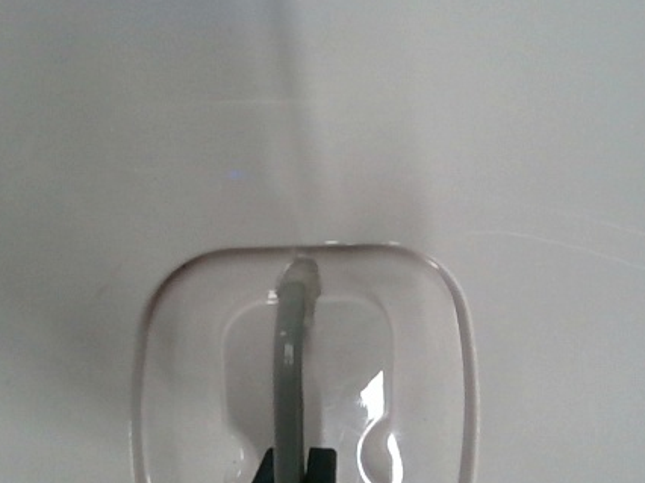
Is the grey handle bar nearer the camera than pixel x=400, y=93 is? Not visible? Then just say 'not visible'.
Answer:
yes
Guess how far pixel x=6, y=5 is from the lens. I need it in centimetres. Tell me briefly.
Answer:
The scene depth at pixel x=6, y=5 is 12.6 centimeters.
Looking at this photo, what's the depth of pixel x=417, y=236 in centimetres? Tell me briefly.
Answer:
The range from the camera to pixel x=417, y=236 is 15.4 centimeters.
